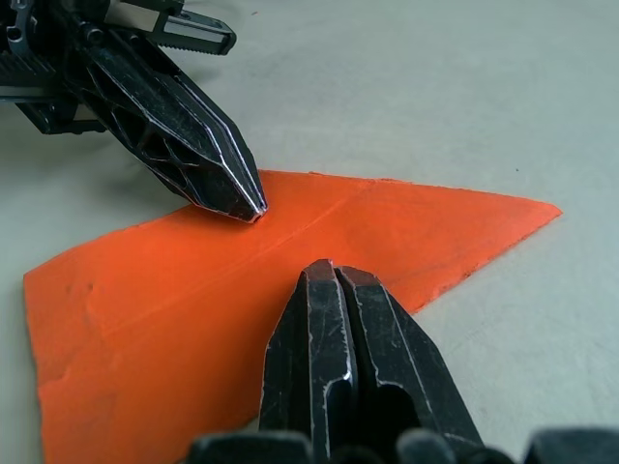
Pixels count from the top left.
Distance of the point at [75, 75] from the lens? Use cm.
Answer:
12.5 centimeters
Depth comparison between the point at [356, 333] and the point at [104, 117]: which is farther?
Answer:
the point at [104, 117]
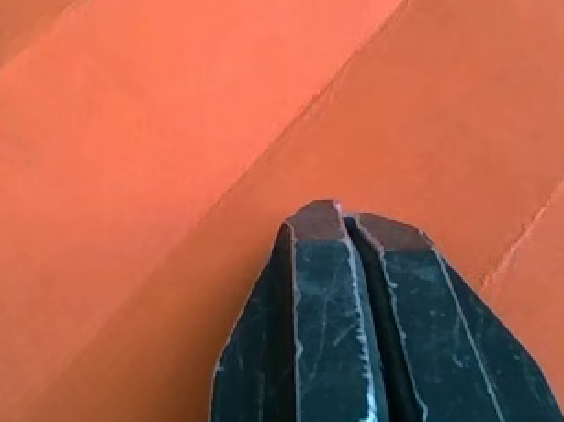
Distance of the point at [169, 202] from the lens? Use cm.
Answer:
11.4 centimeters
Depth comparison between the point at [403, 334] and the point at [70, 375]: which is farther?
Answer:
the point at [70, 375]
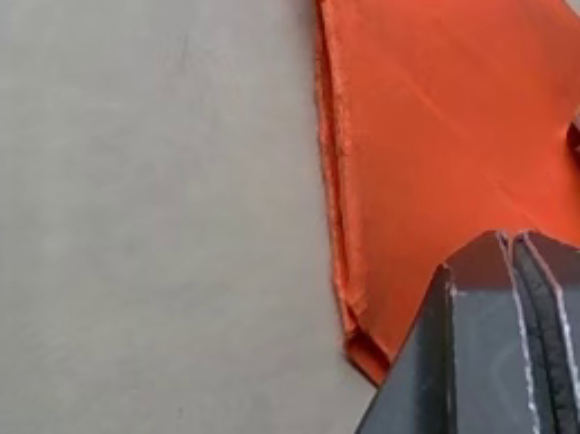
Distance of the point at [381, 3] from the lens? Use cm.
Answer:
12.1 centimeters
